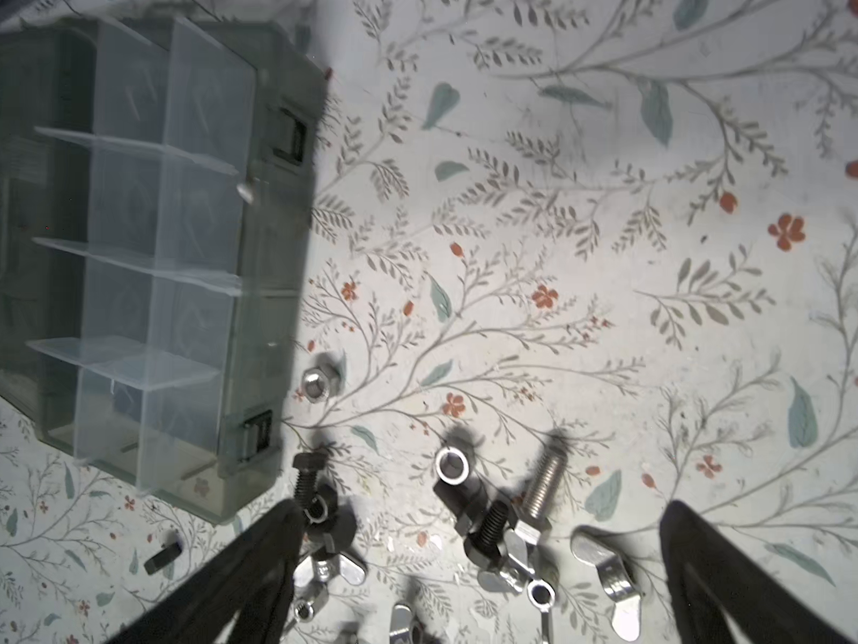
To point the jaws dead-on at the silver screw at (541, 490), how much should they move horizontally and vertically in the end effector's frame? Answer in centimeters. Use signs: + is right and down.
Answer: [3.7, 9.6]
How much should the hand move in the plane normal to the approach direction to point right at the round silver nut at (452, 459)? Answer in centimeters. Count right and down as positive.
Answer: [-1.8, 10.4]
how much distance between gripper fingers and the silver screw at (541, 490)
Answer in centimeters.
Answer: 13.4
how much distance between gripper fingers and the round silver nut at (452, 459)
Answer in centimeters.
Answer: 15.6
